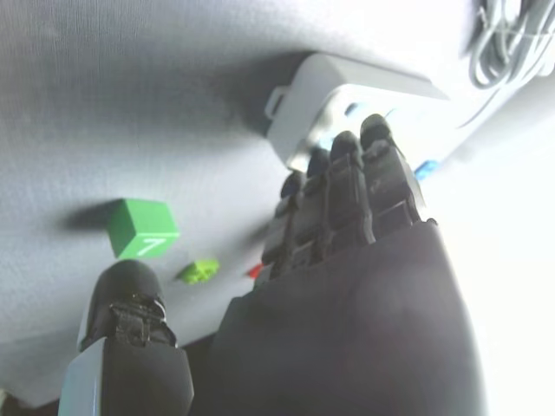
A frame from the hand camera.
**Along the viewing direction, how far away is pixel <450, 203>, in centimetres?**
51.8 centimetres.

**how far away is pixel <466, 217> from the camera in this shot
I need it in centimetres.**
50.8 centimetres.

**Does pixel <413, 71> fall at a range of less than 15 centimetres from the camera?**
No.

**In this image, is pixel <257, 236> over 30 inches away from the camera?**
No.

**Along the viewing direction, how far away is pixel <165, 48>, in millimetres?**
118 millimetres.

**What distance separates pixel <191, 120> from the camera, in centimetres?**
15.5 centimetres.

